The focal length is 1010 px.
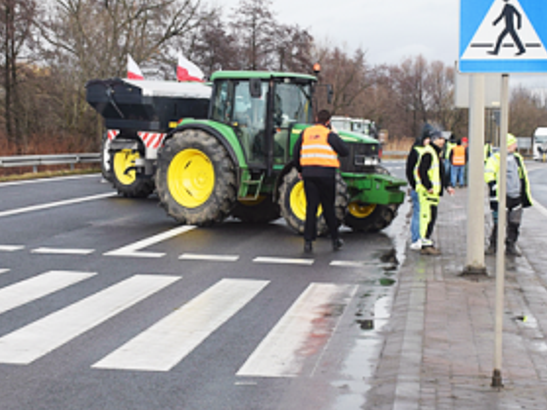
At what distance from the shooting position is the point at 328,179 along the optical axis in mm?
14819

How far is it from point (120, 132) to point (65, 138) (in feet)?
61.6

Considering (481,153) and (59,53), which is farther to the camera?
(59,53)

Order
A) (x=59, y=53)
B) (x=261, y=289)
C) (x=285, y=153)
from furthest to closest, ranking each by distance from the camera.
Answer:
1. (x=59, y=53)
2. (x=285, y=153)
3. (x=261, y=289)

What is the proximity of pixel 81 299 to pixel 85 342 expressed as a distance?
2.08 m

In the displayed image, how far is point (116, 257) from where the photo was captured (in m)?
13.9

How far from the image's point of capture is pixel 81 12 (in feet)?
158

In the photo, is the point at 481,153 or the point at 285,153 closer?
the point at 481,153

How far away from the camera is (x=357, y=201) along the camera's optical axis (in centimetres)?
1831

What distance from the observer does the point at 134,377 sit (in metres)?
7.37

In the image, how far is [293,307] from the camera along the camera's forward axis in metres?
10.6

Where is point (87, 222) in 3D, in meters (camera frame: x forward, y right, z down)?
(18.52, -3.44, 0.32)

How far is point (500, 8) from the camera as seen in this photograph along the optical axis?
282 inches

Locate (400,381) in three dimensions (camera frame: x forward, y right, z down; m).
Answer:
(7.18, 0.90, 1.25)

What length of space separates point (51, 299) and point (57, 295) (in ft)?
0.80

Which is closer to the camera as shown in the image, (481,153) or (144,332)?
(144,332)

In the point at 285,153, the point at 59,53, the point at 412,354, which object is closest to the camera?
the point at 412,354

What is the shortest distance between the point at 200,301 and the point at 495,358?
13.8 feet

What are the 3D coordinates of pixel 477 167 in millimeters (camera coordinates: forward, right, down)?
(12196, 2430, -445)

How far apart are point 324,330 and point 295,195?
308 inches

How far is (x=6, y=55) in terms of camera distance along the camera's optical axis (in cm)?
4403

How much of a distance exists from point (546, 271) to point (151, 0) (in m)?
40.7

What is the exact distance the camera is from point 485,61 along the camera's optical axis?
716 centimetres
